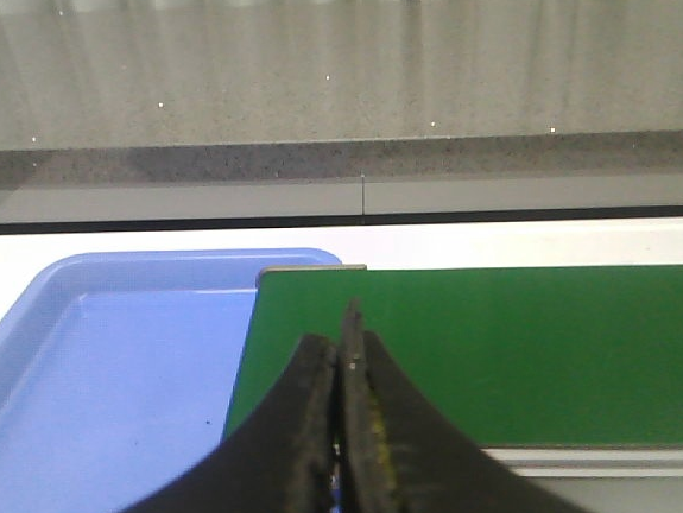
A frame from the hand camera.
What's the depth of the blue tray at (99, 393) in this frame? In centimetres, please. 42
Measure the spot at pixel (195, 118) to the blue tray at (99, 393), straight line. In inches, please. 12
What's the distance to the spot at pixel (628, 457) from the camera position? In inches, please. 12
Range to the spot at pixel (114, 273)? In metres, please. 0.51
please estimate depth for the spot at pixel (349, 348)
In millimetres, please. 104
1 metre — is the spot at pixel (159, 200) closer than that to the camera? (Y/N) Y
